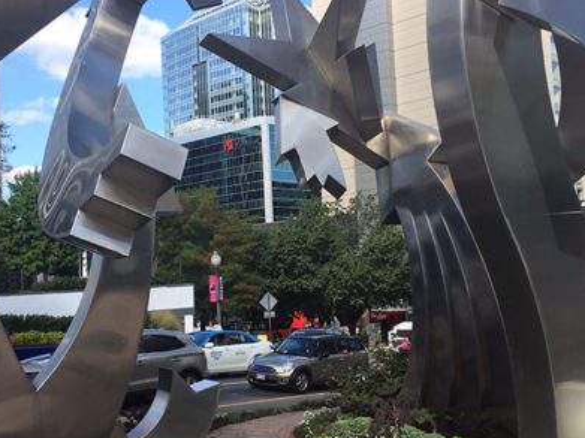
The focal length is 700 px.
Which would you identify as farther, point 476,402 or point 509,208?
point 476,402

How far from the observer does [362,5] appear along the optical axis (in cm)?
897

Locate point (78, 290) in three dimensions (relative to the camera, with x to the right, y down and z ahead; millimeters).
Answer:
(-8129, 2729, 26246)

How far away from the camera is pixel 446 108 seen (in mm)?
5140

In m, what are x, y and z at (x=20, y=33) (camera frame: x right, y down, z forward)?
(-2.16, -1.47, 5.56)

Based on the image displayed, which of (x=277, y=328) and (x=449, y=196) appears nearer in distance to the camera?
(x=449, y=196)

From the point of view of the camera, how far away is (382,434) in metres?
8.44

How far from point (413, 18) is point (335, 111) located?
52.2 m

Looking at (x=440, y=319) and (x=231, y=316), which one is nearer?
(x=440, y=319)

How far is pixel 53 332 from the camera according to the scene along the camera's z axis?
73.5ft

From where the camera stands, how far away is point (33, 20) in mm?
5584

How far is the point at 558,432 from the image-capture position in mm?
5071

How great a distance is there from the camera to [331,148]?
8048 mm

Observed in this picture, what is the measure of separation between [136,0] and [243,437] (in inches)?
260

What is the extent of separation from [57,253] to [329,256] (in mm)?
16019

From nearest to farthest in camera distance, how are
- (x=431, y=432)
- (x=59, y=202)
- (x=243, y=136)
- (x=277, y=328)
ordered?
(x=59, y=202) → (x=431, y=432) → (x=277, y=328) → (x=243, y=136)

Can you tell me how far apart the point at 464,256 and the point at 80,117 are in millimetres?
4827

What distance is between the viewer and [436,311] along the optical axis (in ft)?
28.2

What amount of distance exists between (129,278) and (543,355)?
3.29m

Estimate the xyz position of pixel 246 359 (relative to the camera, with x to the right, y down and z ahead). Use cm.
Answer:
(-134, 406, 1999)

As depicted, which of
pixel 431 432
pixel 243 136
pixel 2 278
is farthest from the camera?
pixel 243 136

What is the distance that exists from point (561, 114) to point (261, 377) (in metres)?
11.2

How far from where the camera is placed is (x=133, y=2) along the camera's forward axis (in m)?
5.95
